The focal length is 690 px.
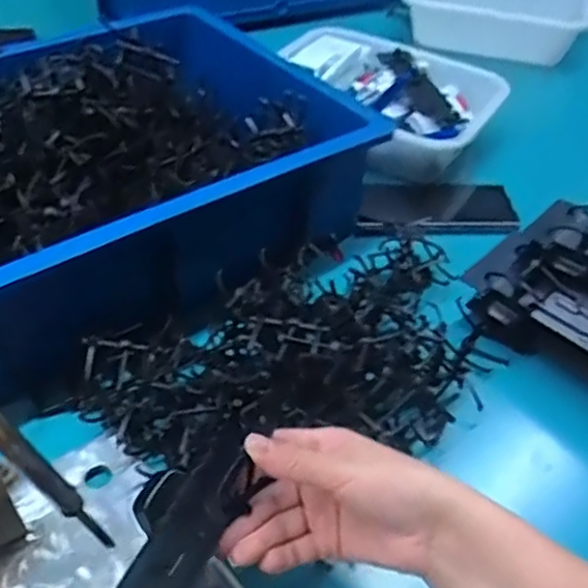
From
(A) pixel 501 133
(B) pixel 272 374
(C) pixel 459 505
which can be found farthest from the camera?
(A) pixel 501 133

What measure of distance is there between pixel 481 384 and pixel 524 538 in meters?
0.21

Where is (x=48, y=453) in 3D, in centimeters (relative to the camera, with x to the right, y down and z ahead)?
(-16.3, 10.6, 45.7)

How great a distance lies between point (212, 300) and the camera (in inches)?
20.34

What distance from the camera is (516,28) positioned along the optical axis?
0.87 m

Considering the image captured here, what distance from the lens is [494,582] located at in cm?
30.9

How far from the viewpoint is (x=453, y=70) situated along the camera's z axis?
0.76 meters

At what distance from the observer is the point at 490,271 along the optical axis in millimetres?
523

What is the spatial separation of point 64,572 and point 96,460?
0.256 ft

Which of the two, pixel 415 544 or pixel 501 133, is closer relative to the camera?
pixel 415 544

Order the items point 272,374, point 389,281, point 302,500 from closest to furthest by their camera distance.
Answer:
point 302,500 → point 272,374 → point 389,281

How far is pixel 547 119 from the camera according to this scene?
36.30 inches

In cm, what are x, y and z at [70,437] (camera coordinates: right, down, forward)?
(-15.0, 9.7, 46.5)

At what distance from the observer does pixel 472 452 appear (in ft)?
1.79

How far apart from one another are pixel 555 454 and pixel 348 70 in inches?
17.30

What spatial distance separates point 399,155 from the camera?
65.3 cm

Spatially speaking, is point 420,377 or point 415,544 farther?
point 420,377

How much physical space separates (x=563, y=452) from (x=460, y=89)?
42.1 cm

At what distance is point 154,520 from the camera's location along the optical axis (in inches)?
14.30

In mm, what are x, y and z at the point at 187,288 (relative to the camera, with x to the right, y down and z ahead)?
(-79, -4, 517)

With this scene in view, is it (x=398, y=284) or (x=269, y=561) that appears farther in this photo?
(x=398, y=284)

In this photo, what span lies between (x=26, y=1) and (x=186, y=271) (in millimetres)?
650

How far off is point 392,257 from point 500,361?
0.13 metres
